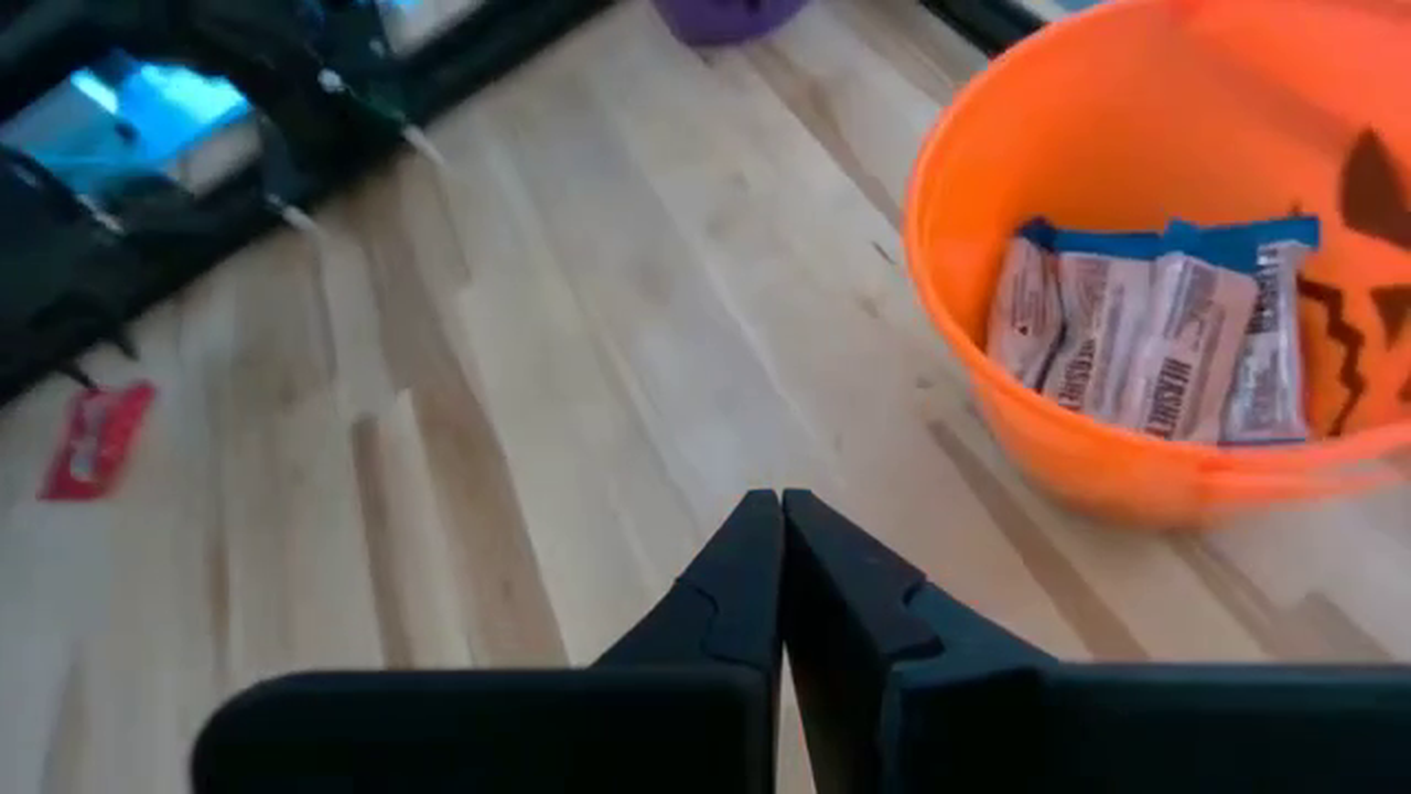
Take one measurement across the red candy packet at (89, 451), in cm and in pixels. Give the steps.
Physical span: about 8.2 cm
Edges: (69, 499), (118, 388)
Apparent span = sqrt((118 - 69)^2 + (499 - 388)^2) = 121 px
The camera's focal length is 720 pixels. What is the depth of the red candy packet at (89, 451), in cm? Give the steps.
Distance = focal length * physical span / apparent span = 720 * 8.2 / 121 = 48.8 cm
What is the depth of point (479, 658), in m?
0.32
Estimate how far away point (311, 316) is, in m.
0.47
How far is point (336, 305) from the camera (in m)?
0.47
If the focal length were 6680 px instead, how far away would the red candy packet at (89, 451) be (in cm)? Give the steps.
Distance = focal length * physical span / apparent span = 6680 * 8.2 / 121 = 452.7 cm
